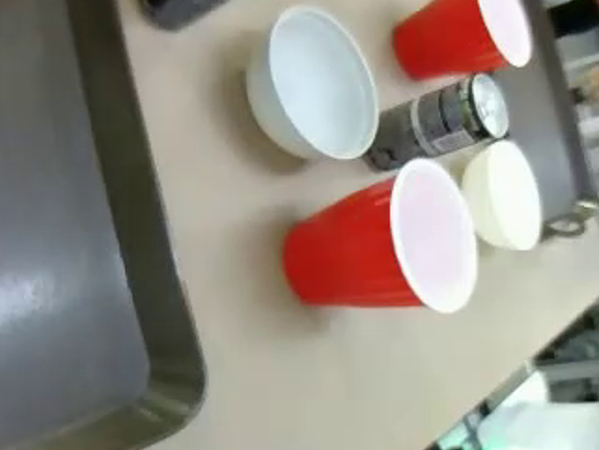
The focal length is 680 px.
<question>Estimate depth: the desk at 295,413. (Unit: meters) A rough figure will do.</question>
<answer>It's about 0.48 m away.</answer>
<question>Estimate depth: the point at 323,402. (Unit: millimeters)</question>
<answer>The camera is 498 mm from the point at 323,402.</answer>
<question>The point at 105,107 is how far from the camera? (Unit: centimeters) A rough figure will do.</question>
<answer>The depth is 38 cm.</answer>
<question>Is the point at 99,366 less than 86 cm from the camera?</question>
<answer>yes</answer>
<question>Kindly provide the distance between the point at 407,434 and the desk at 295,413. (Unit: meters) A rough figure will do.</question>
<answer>roughly 0.15 m</answer>
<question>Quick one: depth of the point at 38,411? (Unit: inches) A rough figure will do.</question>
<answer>Looks like 13 in.</answer>
